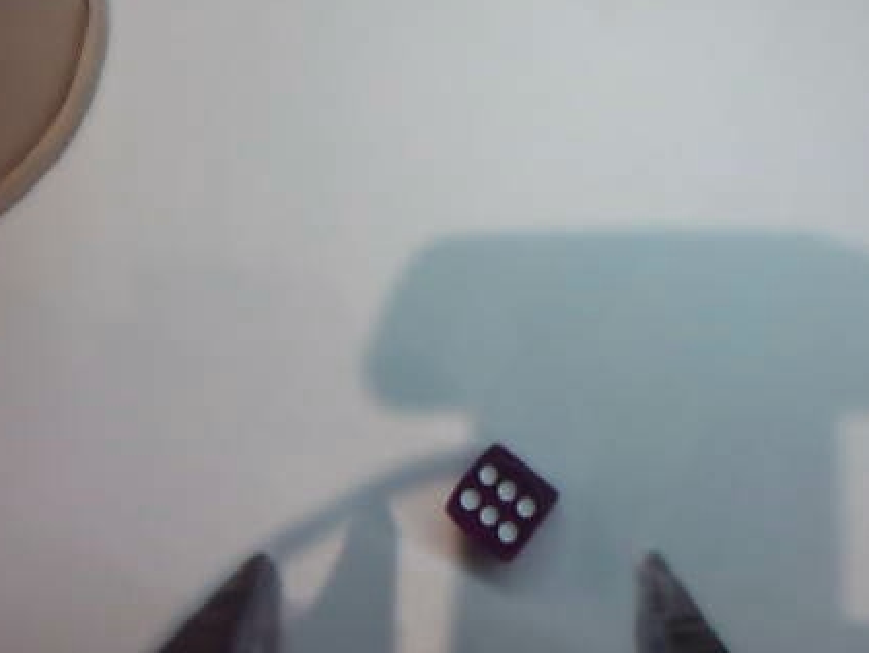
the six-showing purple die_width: 1.2 cm.
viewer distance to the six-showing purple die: 12.7 cm.
